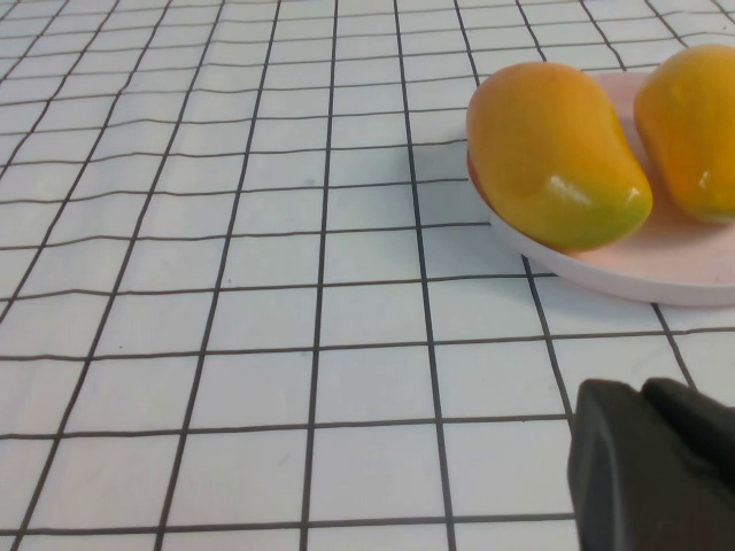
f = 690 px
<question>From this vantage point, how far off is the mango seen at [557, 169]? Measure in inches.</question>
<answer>Around 11.3in.</answer>
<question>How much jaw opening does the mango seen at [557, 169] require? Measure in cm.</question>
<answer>Around 6.6cm.</answer>
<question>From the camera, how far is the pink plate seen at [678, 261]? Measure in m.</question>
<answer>Around 0.316m.</answer>
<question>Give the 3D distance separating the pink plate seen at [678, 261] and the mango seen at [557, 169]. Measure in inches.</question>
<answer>Around 3.1in.</answer>
